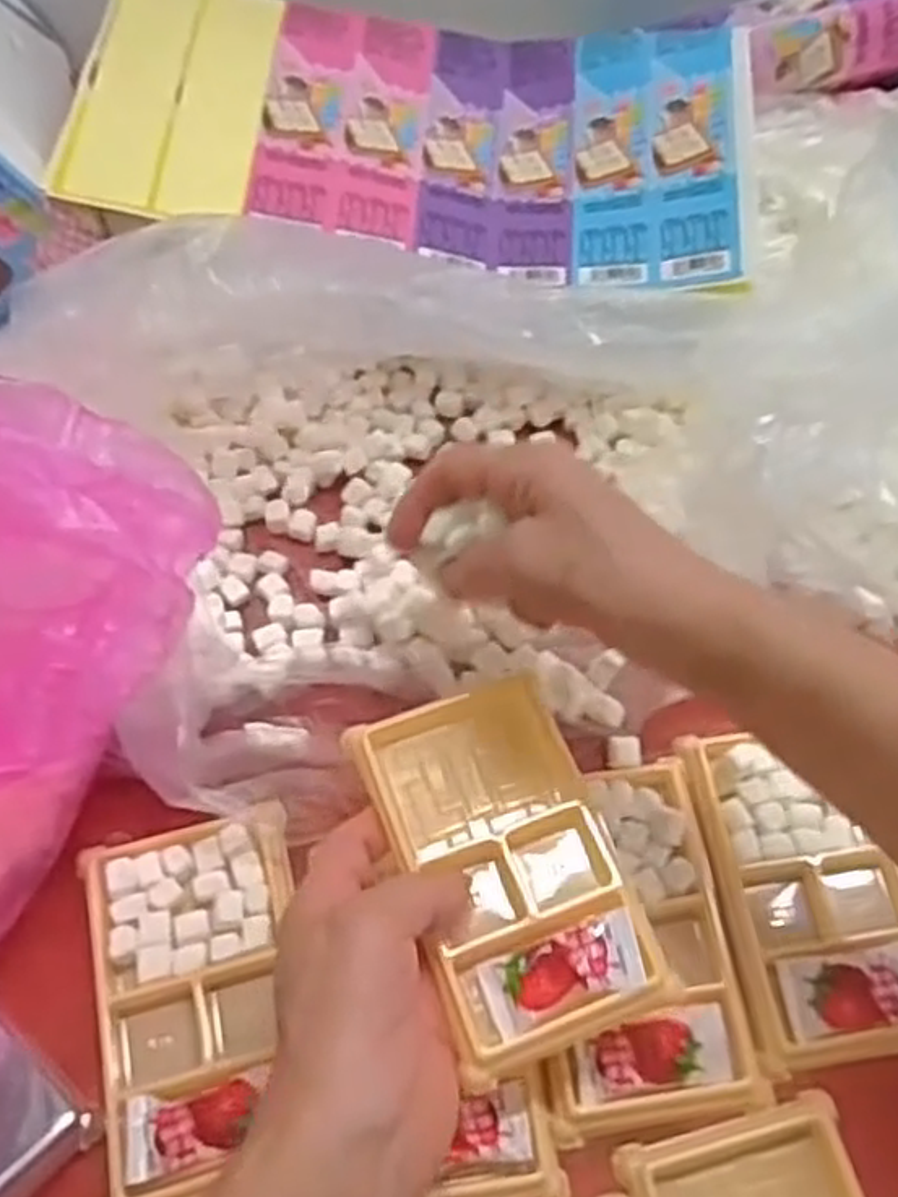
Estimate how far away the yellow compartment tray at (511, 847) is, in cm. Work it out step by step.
Edges: (449, 699), (573, 1044)
Actual size ≈ 13.5 cm
Size in pixels = √((573 - 449)² + (1044 - 699)²) = 367 px
Focal length ≈ 1060 px
Depth = focal length × actual size / size in pixels = 1060 × 13.5 / 367 = 39.0 cm
